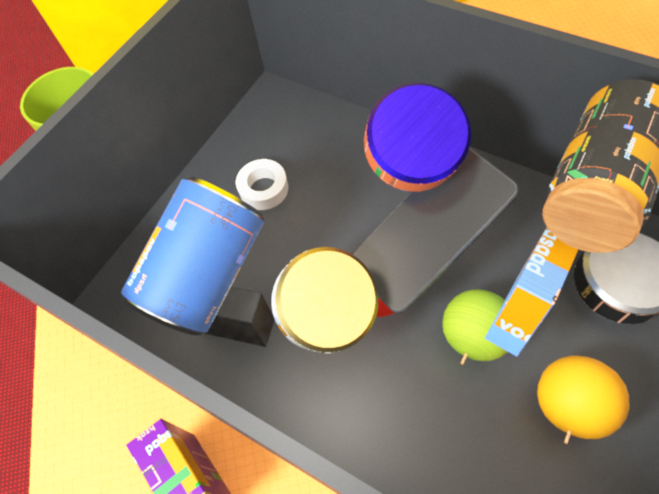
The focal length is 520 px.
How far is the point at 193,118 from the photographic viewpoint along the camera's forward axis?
0.589 m

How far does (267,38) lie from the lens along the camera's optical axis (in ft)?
2.044

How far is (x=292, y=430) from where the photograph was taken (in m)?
0.463

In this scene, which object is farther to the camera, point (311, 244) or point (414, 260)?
point (311, 244)

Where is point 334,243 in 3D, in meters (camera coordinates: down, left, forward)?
(-0.004, -0.005, 0.550)

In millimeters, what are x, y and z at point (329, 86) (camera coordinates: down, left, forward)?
(-197, 1, 636)

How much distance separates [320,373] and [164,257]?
18.8 cm

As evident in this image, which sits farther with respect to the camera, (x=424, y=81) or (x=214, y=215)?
(x=424, y=81)

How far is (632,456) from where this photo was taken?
0.432 metres

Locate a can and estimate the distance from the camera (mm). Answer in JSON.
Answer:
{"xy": [324, 300], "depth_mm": 413}

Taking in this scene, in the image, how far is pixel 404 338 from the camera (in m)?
0.495

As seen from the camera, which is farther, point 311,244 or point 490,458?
point 311,244

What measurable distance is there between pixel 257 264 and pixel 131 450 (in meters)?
0.219

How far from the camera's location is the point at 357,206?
22.40 inches

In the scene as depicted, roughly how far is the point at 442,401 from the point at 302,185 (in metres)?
0.275

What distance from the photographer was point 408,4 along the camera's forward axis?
48.2 cm

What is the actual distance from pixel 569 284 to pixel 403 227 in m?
0.187

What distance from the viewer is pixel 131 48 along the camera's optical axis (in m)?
0.470

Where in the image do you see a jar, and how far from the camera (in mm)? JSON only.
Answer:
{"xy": [608, 170], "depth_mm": 354}
